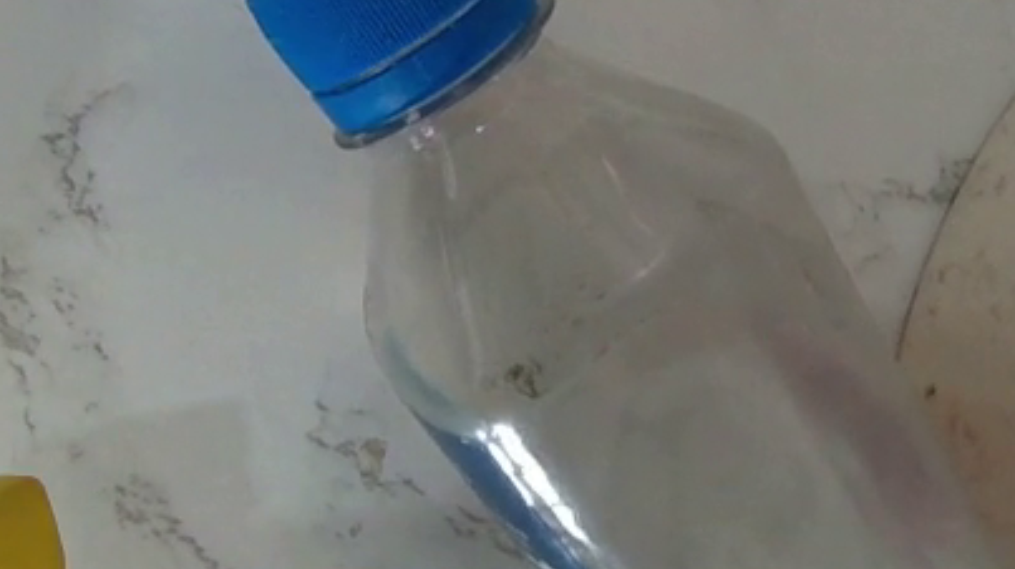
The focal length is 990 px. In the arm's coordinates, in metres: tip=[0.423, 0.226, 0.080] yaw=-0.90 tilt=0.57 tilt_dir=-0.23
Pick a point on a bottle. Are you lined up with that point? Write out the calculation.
Bottle: pixel (623, 326)
Where the gripper would land: (471, 462)
Gap right in the picture: about 0.018 m
Gap up in the picture: about 0.014 m
Picture right, in the arm's axes = (cos(yaw), sin(yaw)) = (cos(-0.90), sin(-0.90)) = (0.622, -0.783)
Picture up, in the arm's axes = (-sin(yaw), cos(yaw)) = (0.783, 0.622)
Move = gap right * picture right + gap up * picture up = 0.018 * (0.622, -0.783) + 0.014 * (0.783, 0.622) = (0.022, -0.005) m
New position = tip + move = (0.423, 0.226) + (0.022, -0.005) = (0.445, 0.221) m
Distance to move = sqrt(0.022^2 + (-0.005)^2) = 0.023 m
Lined up (within 0.02 m)? 0.023 >= 0.02, so no
